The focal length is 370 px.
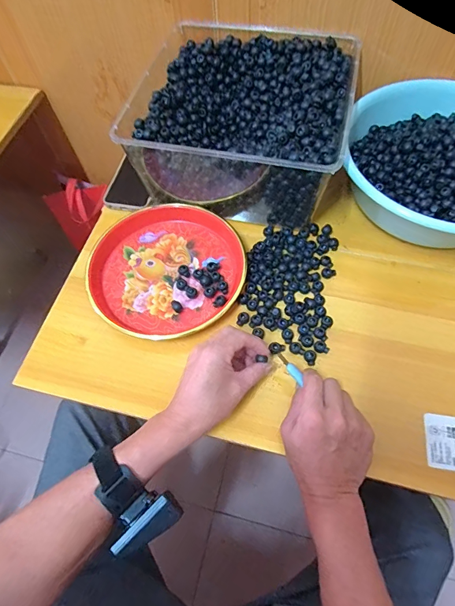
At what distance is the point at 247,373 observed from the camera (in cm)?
41.9

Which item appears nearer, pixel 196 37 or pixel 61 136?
pixel 196 37

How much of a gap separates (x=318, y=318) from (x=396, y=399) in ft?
0.44

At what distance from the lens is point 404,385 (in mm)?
446

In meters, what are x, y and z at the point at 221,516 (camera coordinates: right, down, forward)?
(-0.013, 0.464, 0.805)

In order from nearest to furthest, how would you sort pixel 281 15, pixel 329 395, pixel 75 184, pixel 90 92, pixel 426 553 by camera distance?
pixel 329 395 → pixel 426 553 → pixel 281 15 → pixel 90 92 → pixel 75 184

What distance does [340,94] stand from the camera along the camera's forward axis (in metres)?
0.50

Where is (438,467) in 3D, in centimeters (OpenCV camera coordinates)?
(23.2, 18.1, 40.7)

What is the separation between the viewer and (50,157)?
91.2 centimetres

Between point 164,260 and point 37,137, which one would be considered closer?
point 164,260

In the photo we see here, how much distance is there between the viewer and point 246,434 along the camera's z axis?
430mm

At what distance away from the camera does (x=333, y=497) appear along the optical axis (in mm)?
368

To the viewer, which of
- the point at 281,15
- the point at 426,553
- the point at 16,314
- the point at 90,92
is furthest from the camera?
the point at 16,314

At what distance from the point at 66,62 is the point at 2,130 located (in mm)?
170

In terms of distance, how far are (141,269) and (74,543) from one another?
1.100ft

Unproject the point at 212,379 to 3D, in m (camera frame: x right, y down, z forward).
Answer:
(-0.015, 0.080, 0.389)

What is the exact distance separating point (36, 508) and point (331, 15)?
0.68 m

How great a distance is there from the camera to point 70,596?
43.4cm

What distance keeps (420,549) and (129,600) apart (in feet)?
1.21

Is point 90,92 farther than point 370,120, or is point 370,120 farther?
point 90,92

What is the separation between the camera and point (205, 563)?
0.77 meters

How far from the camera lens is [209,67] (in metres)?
0.57

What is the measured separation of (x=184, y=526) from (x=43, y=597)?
55.3 centimetres
